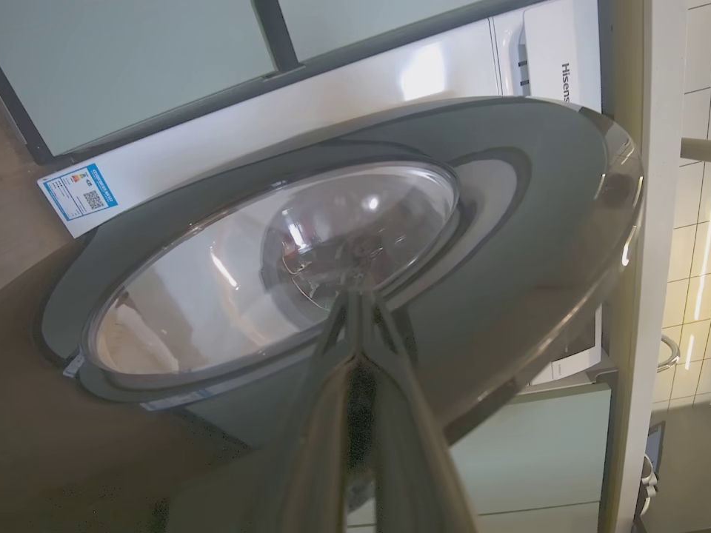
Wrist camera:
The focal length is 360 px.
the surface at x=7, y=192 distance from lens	55.7 centimeters
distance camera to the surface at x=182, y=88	47.4 centimeters
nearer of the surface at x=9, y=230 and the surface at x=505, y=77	the surface at x=505, y=77
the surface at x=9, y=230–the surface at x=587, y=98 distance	83.4 centimeters
